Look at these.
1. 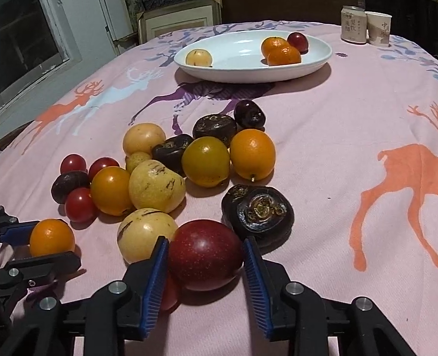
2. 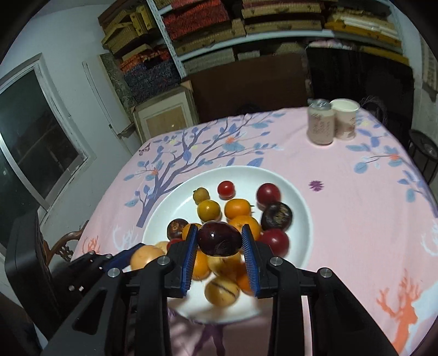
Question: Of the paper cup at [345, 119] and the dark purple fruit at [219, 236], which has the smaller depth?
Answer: The dark purple fruit

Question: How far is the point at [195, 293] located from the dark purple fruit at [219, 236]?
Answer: Approx. 0.144 m

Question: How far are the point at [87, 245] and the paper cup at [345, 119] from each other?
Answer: Approx. 0.684 m

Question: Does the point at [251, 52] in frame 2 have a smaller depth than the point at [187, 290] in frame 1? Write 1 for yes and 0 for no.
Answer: 0

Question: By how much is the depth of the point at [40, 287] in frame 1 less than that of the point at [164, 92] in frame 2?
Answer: 1.053 m

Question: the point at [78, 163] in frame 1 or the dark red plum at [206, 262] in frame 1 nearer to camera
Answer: The dark red plum at [206, 262] in frame 1

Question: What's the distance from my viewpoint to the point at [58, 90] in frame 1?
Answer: Approx. 1.127 m

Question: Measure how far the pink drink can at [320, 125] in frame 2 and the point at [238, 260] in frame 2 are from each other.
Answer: Approx. 0.309 m

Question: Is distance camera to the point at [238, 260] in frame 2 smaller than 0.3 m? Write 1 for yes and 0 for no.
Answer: 1

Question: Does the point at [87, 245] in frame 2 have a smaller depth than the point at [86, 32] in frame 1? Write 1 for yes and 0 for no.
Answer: 1

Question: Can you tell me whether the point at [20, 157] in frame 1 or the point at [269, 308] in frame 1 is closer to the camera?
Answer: The point at [269, 308] in frame 1

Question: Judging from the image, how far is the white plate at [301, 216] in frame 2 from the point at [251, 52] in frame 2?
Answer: Approx. 1.203 m

